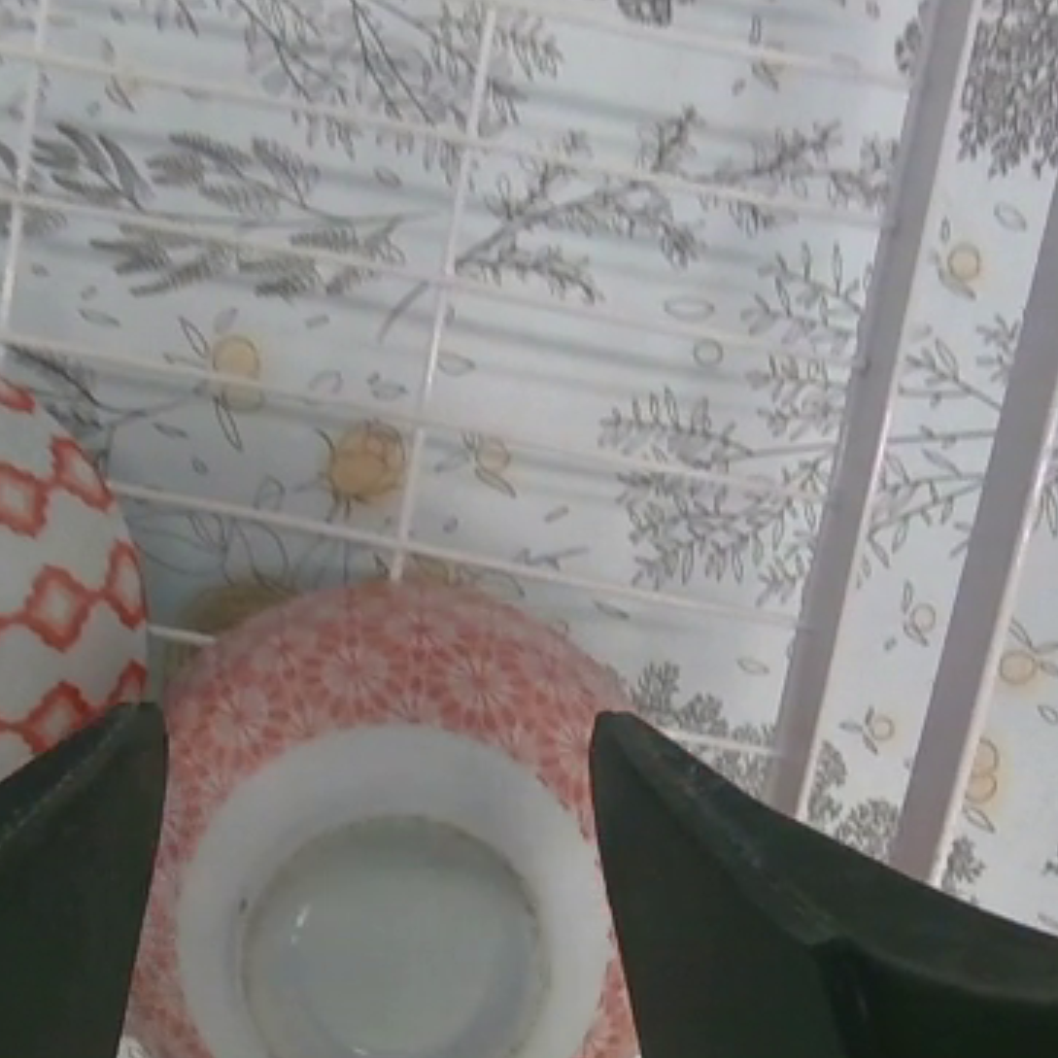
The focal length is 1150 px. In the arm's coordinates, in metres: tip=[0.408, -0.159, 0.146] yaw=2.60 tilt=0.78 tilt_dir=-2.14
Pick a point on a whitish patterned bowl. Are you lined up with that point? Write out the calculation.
Whitish patterned bowl: at (386, 998)
Where the gripper would land if lowered straight down: (372, 703)
Offset right in the picture ≈ 0.002 m
Offset up in the picture ≈ -0.042 m
Picture right, in the arm's axes = (cos(yaw), sin(yaw)) = (cos(2.60), sin(2.60)) = (-0.857, 0.516)
Picture up, in the arm's axes = (-sin(yaw), cos(yaw)) = (-0.516, -0.857)
Move = offset right × picture right + offset up × picture up = 0.002 × (-0.857, 0.516) + (-0.042) × (-0.516, -0.857) = (0.020, 0.037) m
New position = tip + move = (0.408, -0.159) + (0.020, 0.037) = (0.428, -0.122) m
Distance to move = √(0.020² + 0.037²) = 0.042 m
Lined up (within 0.02 m)? 0.042 ≥ 0.02, so no
